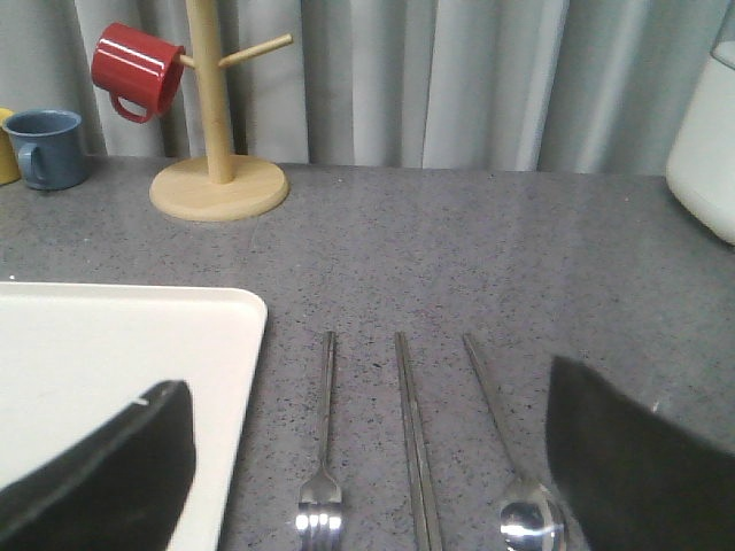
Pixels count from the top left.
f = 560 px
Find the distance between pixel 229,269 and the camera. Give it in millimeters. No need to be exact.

It's about 515 millimetres away.

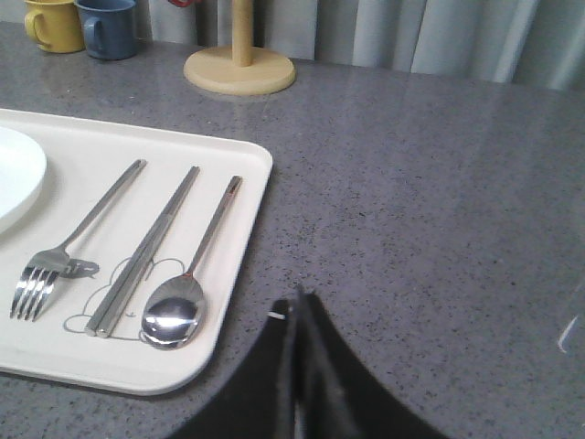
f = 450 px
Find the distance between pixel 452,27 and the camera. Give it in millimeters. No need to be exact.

It's about 619 millimetres away.

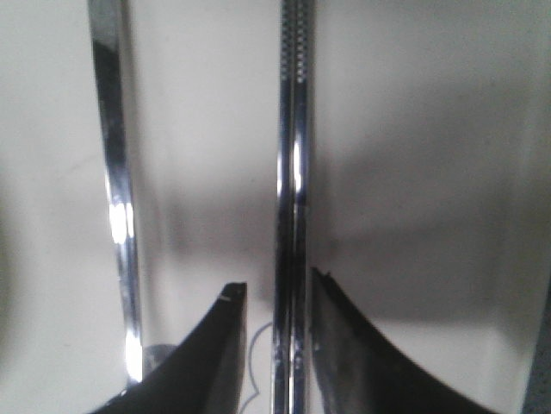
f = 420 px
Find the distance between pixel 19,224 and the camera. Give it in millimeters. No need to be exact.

It's about 142 millimetres away.

